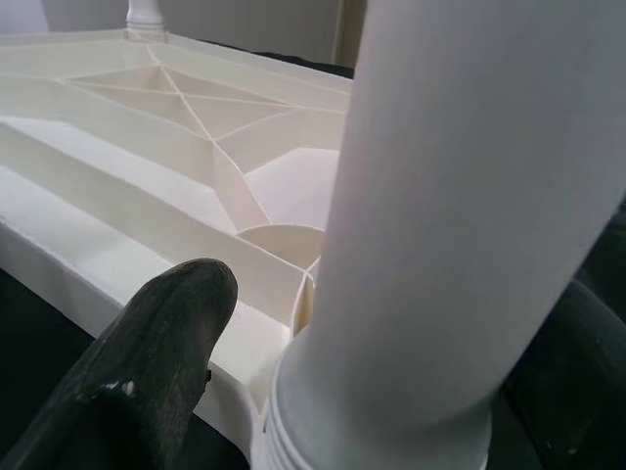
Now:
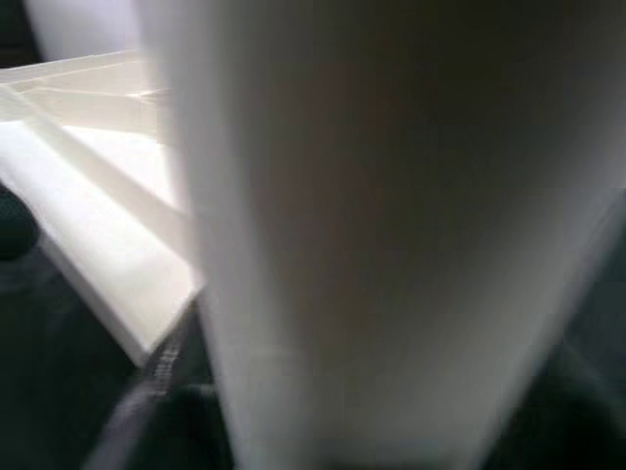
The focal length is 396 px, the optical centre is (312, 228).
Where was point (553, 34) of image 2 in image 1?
out of view
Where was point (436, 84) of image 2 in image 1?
out of view
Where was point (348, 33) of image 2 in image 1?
out of view
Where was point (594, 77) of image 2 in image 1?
out of view
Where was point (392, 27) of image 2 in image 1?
out of view
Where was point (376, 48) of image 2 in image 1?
out of view
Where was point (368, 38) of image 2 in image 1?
out of view
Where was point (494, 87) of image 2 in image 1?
out of view
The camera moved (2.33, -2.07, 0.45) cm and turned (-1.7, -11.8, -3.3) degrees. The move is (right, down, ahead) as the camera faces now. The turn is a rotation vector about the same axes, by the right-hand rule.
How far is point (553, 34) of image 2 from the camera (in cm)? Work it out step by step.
Same point in image 1: out of view, so can't triangulate
Estimated depth ≈ 4.0 cm
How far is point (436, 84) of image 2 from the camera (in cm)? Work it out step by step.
Same point in image 1: out of view, so can't triangulate
Estimated depth ≈ 4.2 cm
